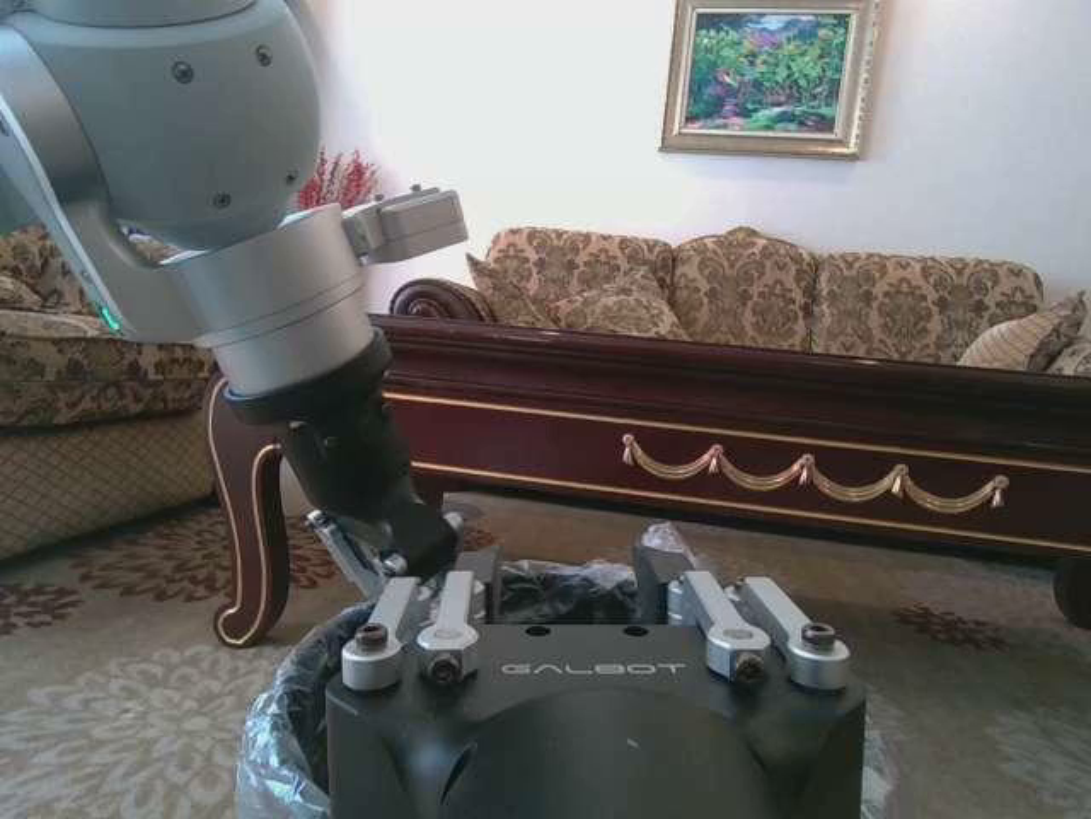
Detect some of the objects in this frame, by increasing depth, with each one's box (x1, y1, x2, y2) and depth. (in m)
dark wooden coffee table: [208, 317, 1091, 645]; 0.787 m
patterned cushion: [0, 311, 213, 427]; 1.111 m
floral patterned sofa: [0, 227, 213, 558]; 1.276 m
patterned cushion: [958, 293, 1088, 372]; 1.905 m
patterned cushion: [467, 254, 557, 329]; 2.212 m
patterned cushion: [813, 253, 1043, 363]; 2.388 m
patterned cushion: [551, 270, 689, 340]; 2.399 m
patterned cushion: [670, 227, 815, 351]; 2.502 m
floral patterned sofa: [390, 227, 1043, 363]; 2.502 m
patterned cushion: [488, 229, 673, 309]; 2.617 m
framed painting: [661, 0, 880, 159]; 2.690 m
red flower: [297, 148, 378, 210]; 3.001 m

